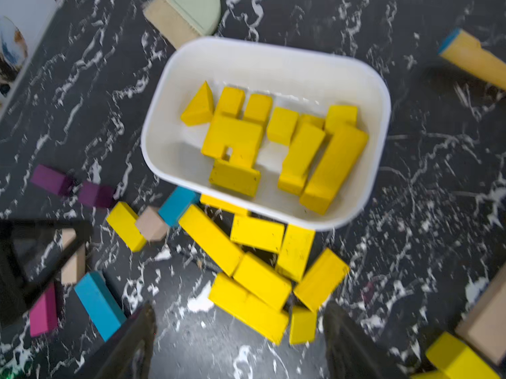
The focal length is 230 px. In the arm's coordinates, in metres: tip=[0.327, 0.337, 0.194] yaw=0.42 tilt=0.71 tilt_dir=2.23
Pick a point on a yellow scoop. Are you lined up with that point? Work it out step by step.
Yellow scoop: pixel (498, 76)
Spot straight below the gripper: (269, 269)
Offset right in the picture: about 0.243 m
Offset up in the picture: about 0.189 m
Picture right, in the arm's axes = (cos(yaw), sin(yaw)) = (cos(0.42), sin(0.42)) = (0.913, 0.408)
Picture up, in the arm's axes = (-sin(yaw), cos(yaw)) = (-0.408, 0.913)
Move = offset right * picture right + offset up * picture up = 0.243 * (0.913, 0.408) + 0.189 * (-0.408, 0.913) = (0.145, 0.272) m
Goal = tip + move = (0.327, 0.337) + (0.145, 0.272) = (0.472, 0.609) m
Distance to move = sqrt(0.145^2 + 0.272^2) = 0.308 m
Lined up (within 0.02 m)? 0.308 >= 0.02, so no
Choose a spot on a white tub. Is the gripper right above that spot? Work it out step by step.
White tub: pixel (269, 69)
Spot straight below the gripper: (269, 269)
Offset right in the picture: about 0.004 m
Offset up in the picture: about 0.213 m
Picture right, in the arm's axes = (cos(yaw), sin(yaw)) = (cos(0.42), sin(0.42)) = (0.913, 0.408)
Picture up, in the arm's axes = (-sin(yaw), cos(yaw)) = (-0.408, 0.913)
Move = offset right * picture right + offset up * picture up = 0.004 * (0.913, 0.408) + 0.213 * (-0.408, 0.913) = (-0.083, 0.196) m
Goal = tip + move = (0.327, 0.337) + (-0.083, 0.196) = (0.244, 0.533) m
Distance to move = sqrt((-0.083)^2 + 0.196^2) = 0.213 m
Lined up (within 0.02 m)? 0.213 >= 0.02, so no
